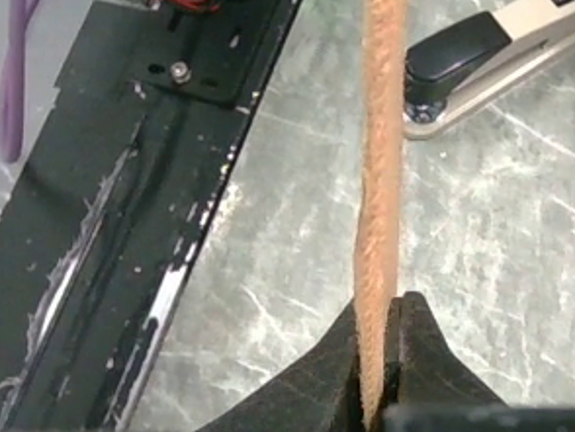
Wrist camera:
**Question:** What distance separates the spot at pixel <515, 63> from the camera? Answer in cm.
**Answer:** 44.7cm.

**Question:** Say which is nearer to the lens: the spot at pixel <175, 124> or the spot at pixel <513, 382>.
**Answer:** The nearer one is the spot at pixel <513, 382>.

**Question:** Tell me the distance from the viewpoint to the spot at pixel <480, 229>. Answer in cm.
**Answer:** Depth: 43.5cm.

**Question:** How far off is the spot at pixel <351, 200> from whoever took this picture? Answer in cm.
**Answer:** Looks like 45.4cm.

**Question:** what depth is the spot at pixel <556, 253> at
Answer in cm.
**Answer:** Its depth is about 42.3cm.

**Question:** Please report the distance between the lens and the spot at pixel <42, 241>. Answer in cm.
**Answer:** Estimated at 47.3cm.

